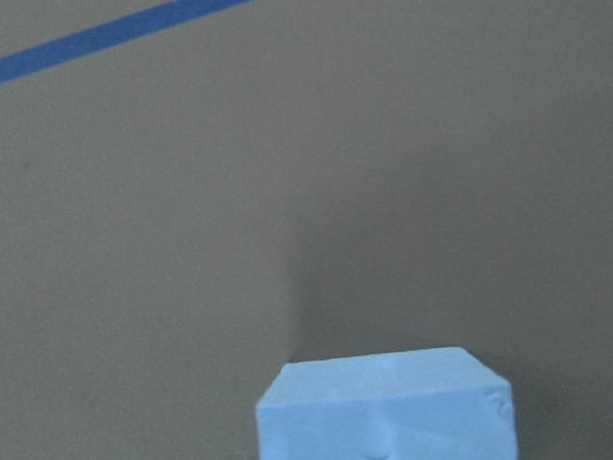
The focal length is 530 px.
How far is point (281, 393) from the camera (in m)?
0.136
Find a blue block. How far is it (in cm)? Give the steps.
Pixel: (434, 406)
Edges: (257, 406), (512, 406)
Span in pixels = 512 - 257 = 255 px
Actual span ≈ 6.0 cm
Distance from the camera = focal length * actual span / span in pixels = 530 * 6.0 / 255 = 12.5 cm
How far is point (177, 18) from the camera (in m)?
0.203
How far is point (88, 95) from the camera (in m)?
0.199
